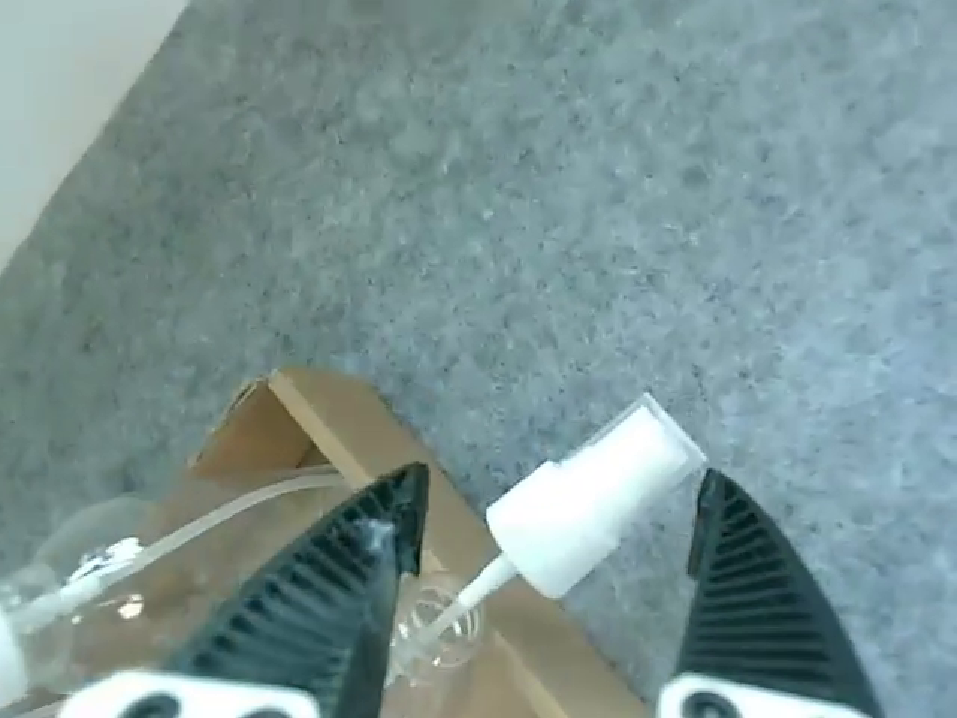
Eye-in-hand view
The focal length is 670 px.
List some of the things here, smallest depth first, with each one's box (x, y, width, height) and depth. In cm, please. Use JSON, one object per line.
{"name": "clear plastic bottle", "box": [0, 467, 351, 241], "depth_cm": 12.8}
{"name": "brown cardboard box", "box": [191, 369, 458, 349], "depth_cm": 14.7}

